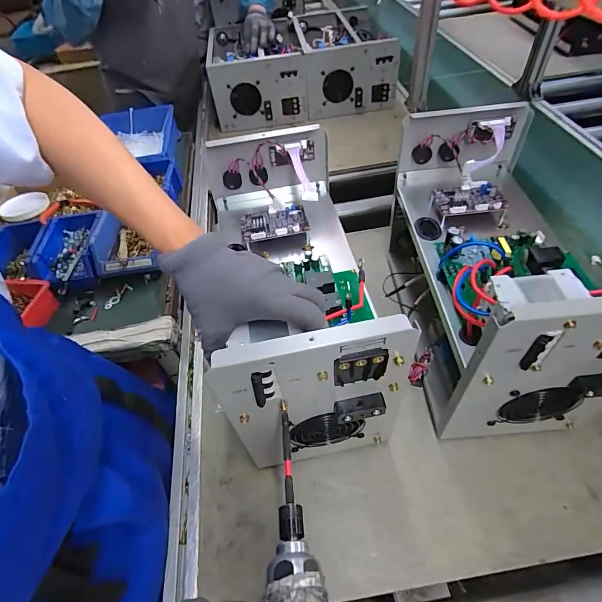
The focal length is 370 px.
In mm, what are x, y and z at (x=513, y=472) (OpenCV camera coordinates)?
(269, 218, 473)

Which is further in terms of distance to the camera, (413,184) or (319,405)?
(413,184)

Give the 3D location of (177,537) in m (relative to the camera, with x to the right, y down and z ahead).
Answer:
(-0.152, 0.291, 0.460)

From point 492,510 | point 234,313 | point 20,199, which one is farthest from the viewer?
point 20,199

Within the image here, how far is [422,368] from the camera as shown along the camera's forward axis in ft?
1.65

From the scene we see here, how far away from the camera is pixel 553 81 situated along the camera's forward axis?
1.20 m

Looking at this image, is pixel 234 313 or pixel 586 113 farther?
pixel 586 113

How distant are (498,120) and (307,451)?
1.721 feet

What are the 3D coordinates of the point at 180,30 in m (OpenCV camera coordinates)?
(-0.347, -0.781, 1.080)

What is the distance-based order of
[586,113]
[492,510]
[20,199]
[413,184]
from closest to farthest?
[492,510]
[413,184]
[20,199]
[586,113]

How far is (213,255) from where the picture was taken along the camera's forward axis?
323mm

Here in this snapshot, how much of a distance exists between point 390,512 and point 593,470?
0.863ft

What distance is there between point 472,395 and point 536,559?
0.21 meters

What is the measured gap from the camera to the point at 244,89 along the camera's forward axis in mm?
1040

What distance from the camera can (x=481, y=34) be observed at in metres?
1.48

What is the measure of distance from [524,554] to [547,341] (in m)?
0.28

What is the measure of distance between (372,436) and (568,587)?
262 mm

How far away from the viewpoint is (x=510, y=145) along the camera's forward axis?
56.3cm

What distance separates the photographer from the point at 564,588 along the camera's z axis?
417 millimetres

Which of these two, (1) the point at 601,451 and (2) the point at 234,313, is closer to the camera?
(2) the point at 234,313

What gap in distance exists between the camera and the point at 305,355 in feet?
0.98

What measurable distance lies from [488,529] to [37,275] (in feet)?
2.65

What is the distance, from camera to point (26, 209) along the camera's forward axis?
864 millimetres
